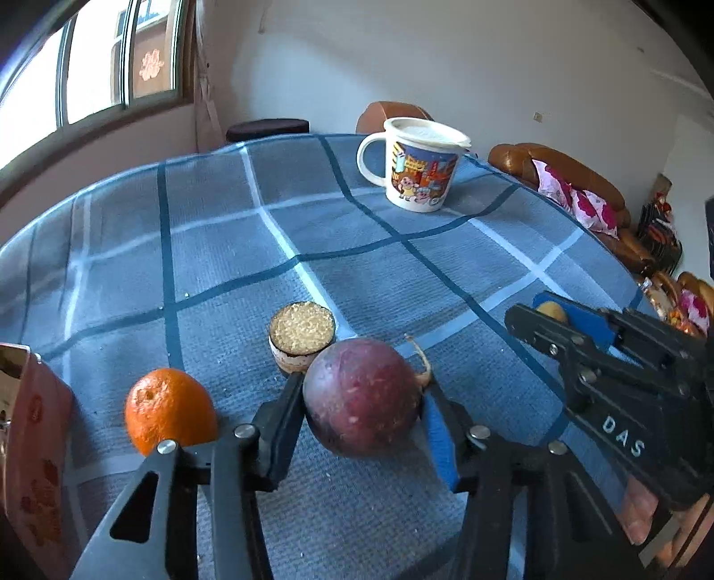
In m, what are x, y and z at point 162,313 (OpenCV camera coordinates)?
(-0.140, 0.004, 0.158)

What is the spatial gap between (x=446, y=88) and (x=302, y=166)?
230.5 centimetres

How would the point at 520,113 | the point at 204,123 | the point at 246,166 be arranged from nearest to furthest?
1. the point at 246,166
2. the point at 204,123
3. the point at 520,113

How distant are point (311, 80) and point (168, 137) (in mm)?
1202

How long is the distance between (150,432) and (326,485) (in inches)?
3.16

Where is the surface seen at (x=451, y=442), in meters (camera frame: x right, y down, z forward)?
(0.028, 0.041, 0.072)

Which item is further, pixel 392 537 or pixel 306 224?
pixel 306 224

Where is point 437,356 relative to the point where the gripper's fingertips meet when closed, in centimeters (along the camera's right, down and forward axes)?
(4.8, -0.5, 3.1)

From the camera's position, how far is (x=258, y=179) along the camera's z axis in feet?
0.878

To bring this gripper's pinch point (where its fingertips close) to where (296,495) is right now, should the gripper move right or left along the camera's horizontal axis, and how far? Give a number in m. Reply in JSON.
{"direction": "left", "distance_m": 0.028}

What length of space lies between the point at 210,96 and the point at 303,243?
2.343 metres

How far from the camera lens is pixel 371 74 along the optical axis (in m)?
1.616

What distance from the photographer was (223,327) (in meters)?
0.159

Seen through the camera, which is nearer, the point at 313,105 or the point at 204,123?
the point at 204,123

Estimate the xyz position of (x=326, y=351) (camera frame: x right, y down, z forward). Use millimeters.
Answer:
(-13, 17, 107)

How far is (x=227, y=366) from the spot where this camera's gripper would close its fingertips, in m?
0.075

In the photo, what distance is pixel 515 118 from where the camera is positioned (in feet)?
5.811

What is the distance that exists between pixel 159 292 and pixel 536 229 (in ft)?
1.216

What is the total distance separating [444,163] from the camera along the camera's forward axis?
249 mm

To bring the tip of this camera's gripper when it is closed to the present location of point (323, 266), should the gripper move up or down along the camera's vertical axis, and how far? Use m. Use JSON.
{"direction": "up", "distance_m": 0.066}

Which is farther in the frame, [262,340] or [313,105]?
[313,105]

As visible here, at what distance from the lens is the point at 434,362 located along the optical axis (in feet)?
0.519

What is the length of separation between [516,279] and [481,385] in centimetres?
13.1

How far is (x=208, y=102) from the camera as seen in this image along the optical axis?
1449 millimetres

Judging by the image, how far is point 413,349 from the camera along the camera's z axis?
0.163m

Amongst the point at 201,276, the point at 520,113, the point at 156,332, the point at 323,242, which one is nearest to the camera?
the point at 156,332

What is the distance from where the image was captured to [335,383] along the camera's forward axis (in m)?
0.093
